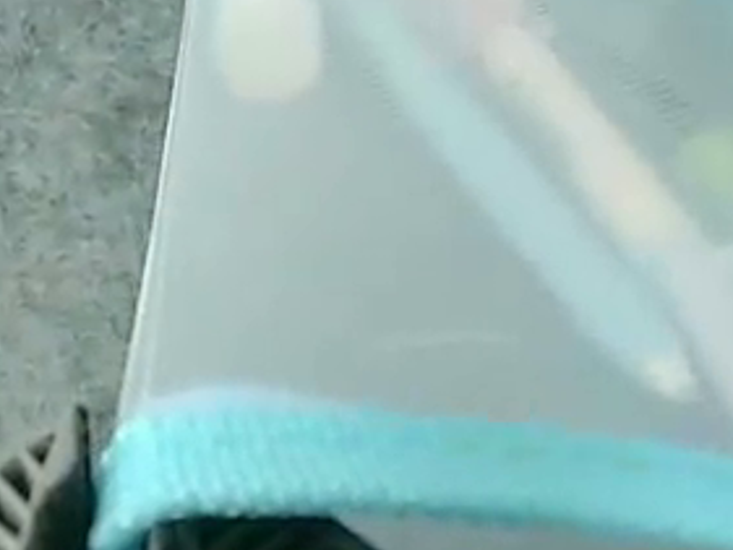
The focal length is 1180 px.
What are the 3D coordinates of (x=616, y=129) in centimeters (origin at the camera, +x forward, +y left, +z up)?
(22.5, -4.6, 2.7)

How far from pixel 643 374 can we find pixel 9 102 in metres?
0.133

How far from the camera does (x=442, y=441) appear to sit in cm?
12.2

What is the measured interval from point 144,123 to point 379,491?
0.444ft

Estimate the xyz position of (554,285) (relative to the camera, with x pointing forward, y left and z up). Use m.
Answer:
(0.209, -0.032, -0.002)

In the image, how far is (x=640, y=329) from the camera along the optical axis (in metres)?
0.206

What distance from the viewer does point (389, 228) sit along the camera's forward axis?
0.690 feet

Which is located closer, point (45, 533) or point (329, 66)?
point (45, 533)

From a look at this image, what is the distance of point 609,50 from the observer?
9.19 inches

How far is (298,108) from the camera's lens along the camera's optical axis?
0.220 meters

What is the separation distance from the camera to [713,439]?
0.648 feet

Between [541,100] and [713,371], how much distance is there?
59 millimetres

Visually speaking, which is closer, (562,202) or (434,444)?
(434,444)

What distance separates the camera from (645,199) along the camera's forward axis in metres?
0.218

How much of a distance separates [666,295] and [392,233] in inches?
1.88

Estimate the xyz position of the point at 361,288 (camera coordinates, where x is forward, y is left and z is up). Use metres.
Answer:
(0.205, 0.001, -0.002)

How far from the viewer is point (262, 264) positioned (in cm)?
20.6

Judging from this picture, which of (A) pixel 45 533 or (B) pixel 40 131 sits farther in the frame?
(B) pixel 40 131

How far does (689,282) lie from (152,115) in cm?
10.6

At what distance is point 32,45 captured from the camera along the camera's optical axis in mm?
241

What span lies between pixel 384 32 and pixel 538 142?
37 millimetres
